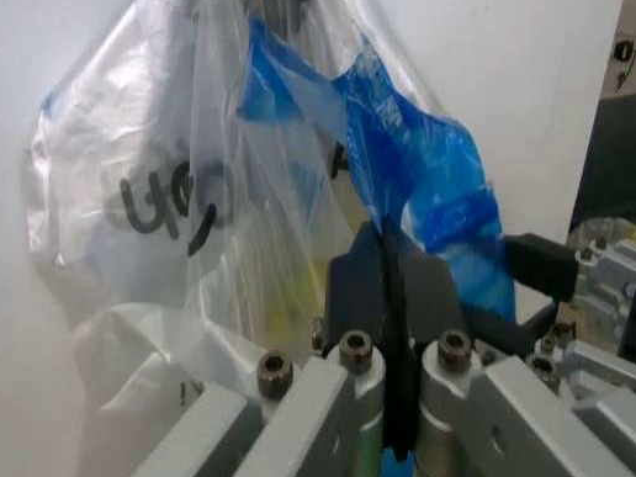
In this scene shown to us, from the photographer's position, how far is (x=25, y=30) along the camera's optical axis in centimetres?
24.1

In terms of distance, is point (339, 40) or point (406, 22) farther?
point (406, 22)

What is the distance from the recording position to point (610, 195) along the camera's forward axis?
2.871 ft

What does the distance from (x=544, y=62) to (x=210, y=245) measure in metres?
0.409

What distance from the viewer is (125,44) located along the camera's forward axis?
247 millimetres

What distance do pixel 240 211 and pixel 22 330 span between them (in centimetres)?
16.7

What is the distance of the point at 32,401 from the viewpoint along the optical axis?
0.314 meters

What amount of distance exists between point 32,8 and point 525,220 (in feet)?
1.792

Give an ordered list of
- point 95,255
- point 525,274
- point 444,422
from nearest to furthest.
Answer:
1. point 444,422
2. point 525,274
3. point 95,255

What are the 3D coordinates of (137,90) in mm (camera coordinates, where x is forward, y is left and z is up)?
(251, 109, 67)

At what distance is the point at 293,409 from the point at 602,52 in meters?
0.611

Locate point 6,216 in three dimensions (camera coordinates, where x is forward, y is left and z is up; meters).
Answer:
(0.268, 0.197, 0.010)

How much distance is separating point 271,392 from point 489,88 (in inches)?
16.33

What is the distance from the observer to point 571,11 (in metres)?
0.446

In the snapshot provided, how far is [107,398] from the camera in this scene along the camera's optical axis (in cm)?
29.5

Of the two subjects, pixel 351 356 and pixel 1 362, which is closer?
pixel 351 356

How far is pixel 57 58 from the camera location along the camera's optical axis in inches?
9.90

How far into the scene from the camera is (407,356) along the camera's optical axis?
92 millimetres

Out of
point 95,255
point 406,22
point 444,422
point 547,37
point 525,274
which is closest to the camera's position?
point 444,422

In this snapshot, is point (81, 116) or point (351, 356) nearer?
point (351, 356)

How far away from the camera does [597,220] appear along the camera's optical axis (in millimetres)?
860

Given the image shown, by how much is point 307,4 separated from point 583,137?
48.0 centimetres

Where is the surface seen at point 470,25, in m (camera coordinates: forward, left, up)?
(0.381, -0.149, 0.155)
